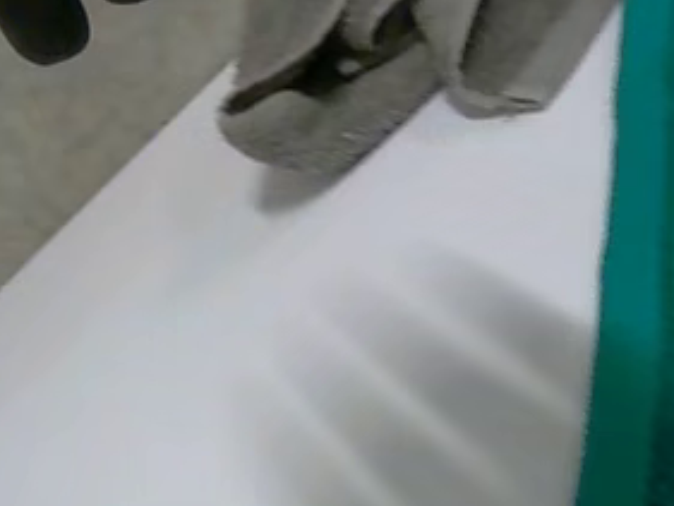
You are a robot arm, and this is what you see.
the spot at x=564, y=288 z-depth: 261 millimeters
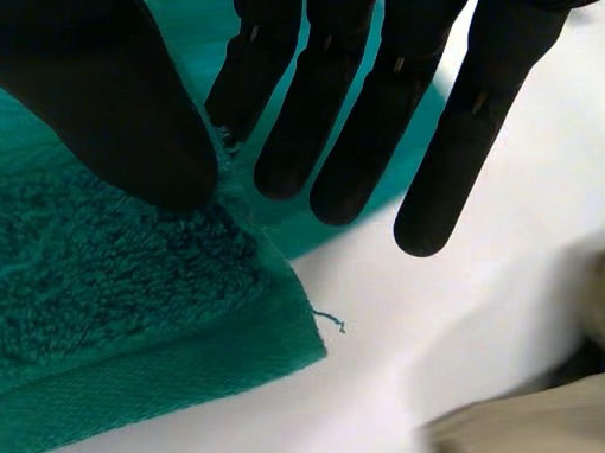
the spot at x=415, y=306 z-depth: 233 millimeters
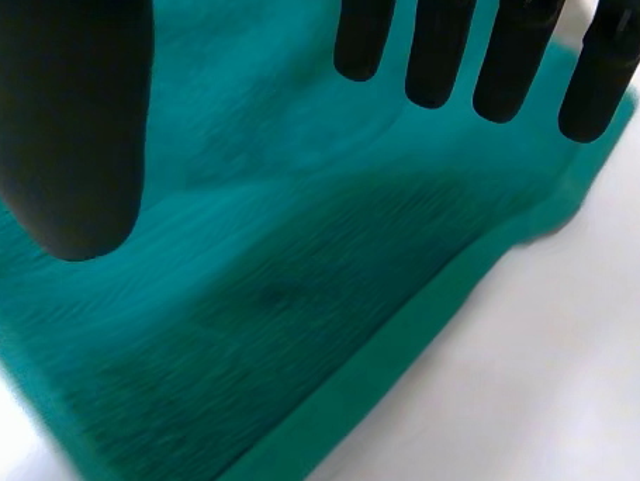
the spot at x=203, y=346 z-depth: 184 millimeters
